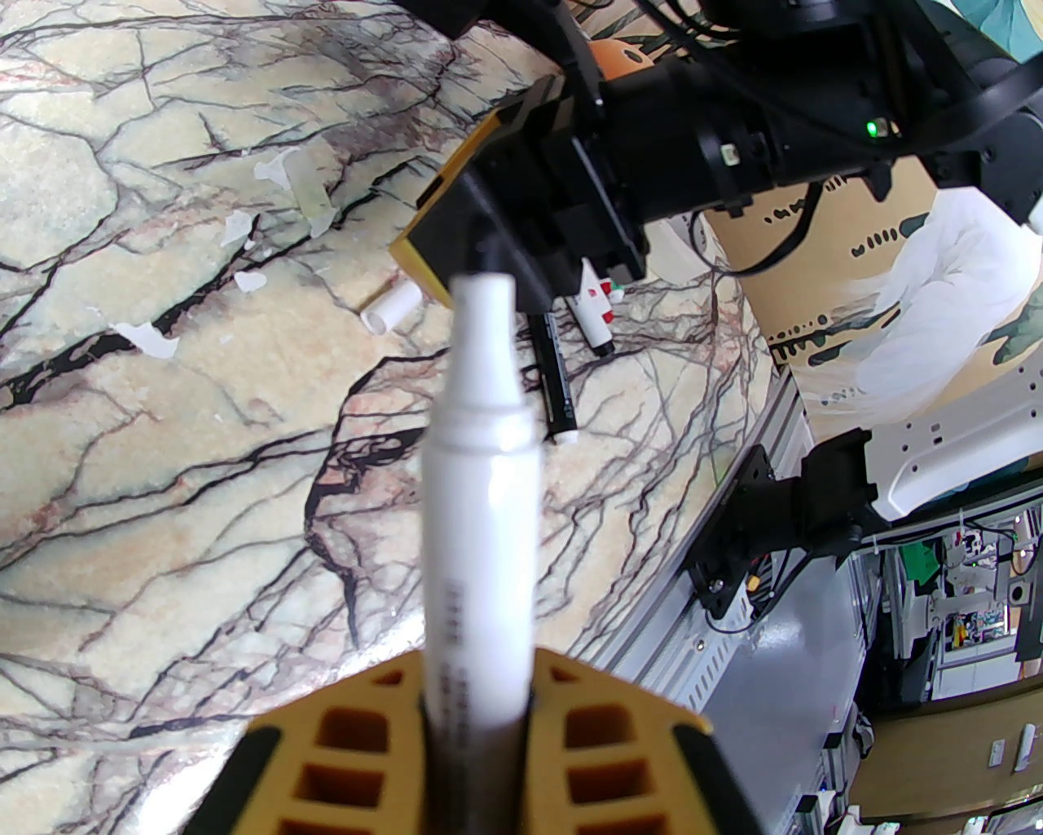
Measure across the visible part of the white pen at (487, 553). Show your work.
Real size ≈ 1.3 cm
Edges: (422, 553), (535, 553)
Apparent size = 535 − 422 = 113 px
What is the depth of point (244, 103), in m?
0.252
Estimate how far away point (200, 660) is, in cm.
17.5
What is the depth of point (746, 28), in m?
0.116
